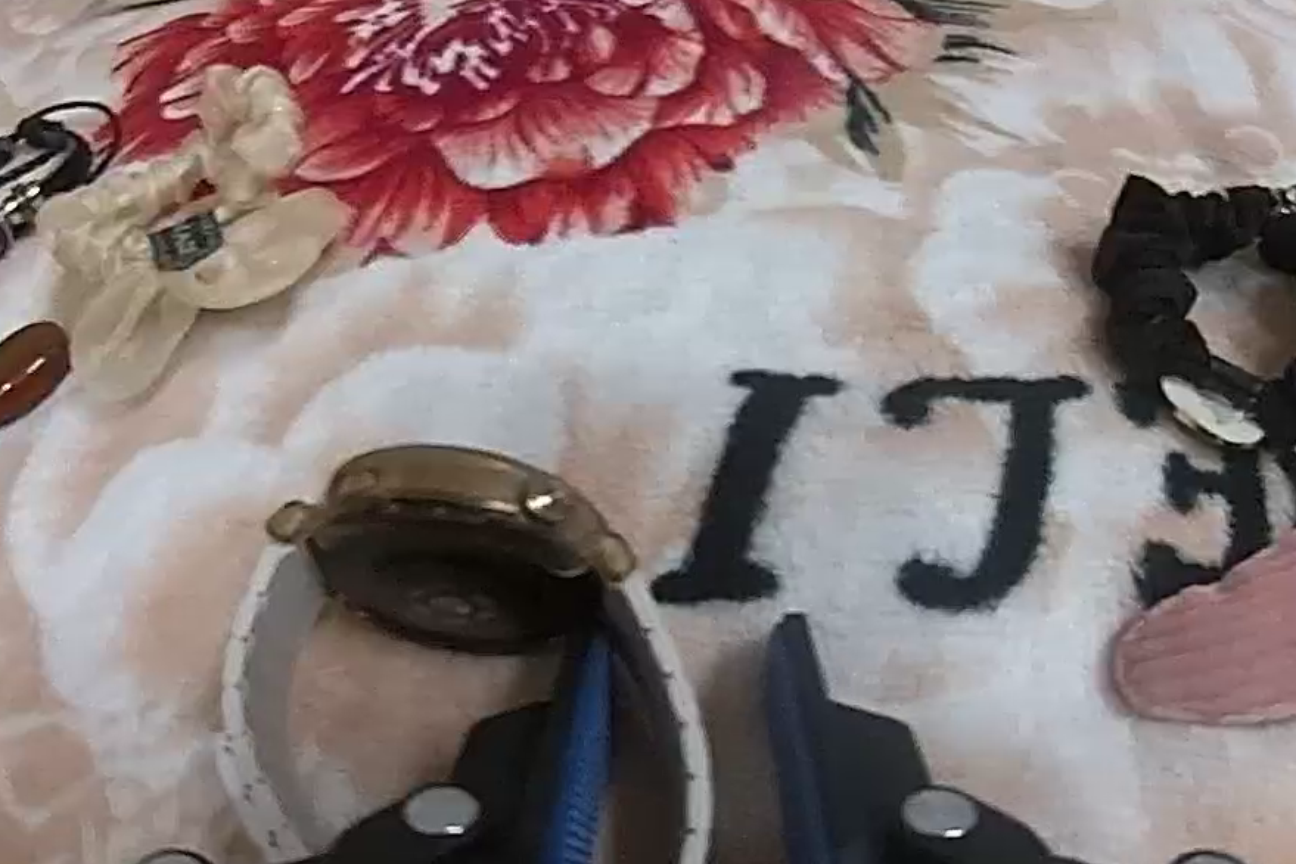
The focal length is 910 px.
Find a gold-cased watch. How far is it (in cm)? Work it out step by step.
Location: (474, 552)
Edges: (325, 494), (600, 604)
Size in pixels = √((600 − 325)² + (604 − 494)²) = 296 px
Physical size ≈ 3.8 cm
Distance from the camera = focal length × physical size / size in pixels = 910 × 3.8 / 296 = 11.7 cm
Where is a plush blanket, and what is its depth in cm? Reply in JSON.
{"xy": [743, 258], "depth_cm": 18.4}
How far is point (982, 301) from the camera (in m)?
0.174
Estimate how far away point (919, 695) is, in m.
0.120
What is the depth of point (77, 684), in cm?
12.0
